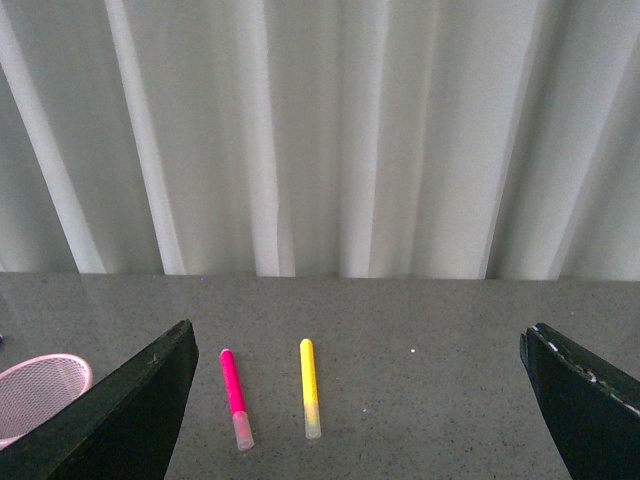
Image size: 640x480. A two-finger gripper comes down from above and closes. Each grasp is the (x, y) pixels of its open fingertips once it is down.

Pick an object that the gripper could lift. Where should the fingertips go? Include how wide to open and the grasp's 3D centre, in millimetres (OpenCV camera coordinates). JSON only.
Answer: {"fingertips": [[293, 382], [325, 380]], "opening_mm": 36, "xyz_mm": [-12, 156, 453]}

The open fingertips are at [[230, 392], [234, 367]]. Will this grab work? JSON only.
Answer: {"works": false, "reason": "too_narrow"}

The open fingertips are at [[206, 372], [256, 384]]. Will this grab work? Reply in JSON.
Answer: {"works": true}

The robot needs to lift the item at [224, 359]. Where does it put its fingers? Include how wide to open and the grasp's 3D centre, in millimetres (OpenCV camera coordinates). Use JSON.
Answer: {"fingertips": [[219, 400], [251, 391]], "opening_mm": 35, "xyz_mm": [-94, 166, 437]}

